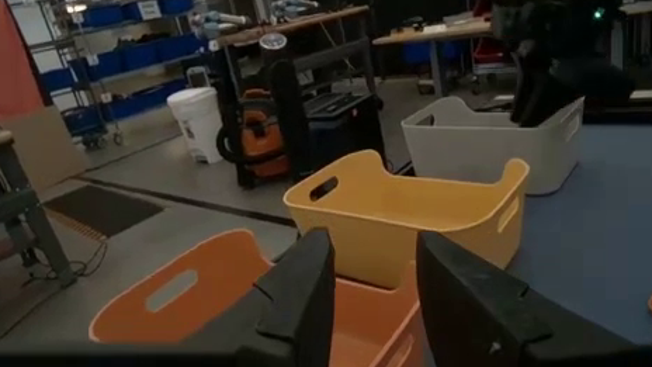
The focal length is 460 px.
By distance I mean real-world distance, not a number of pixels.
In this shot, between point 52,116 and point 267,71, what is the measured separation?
3.07 meters

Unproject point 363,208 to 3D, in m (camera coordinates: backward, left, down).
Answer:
(-0.518, -0.043, 0.029)

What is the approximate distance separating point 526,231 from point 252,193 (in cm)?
267.2

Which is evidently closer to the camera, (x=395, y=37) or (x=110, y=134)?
(x=395, y=37)

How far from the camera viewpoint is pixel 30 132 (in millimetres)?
3992

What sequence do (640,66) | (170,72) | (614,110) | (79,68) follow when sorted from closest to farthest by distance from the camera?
(614,110)
(640,66)
(79,68)
(170,72)

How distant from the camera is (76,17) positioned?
4588mm

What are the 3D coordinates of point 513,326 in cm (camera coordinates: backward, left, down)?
(-6.3, -2.6, 2.0)

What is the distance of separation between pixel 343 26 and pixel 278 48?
78.67 inches

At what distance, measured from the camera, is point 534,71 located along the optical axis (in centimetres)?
46.6

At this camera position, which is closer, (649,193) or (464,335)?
(464,335)

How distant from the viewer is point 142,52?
474.4cm

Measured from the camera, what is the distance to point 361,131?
8.274 feet

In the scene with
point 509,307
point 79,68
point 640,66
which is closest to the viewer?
point 509,307

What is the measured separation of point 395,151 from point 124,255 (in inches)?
68.61

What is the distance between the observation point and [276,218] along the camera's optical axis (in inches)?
100.63

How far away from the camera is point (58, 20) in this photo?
15.548 ft

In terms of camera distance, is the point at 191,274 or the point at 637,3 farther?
the point at 637,3

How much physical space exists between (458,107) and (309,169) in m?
1.57

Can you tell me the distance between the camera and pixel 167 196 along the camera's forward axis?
333.6 centimetres

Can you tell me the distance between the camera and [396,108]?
12.419 feet

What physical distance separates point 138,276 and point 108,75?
122.22 inches

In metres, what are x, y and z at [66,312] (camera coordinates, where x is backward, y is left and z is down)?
(-2.157, 1.209, 0.603)
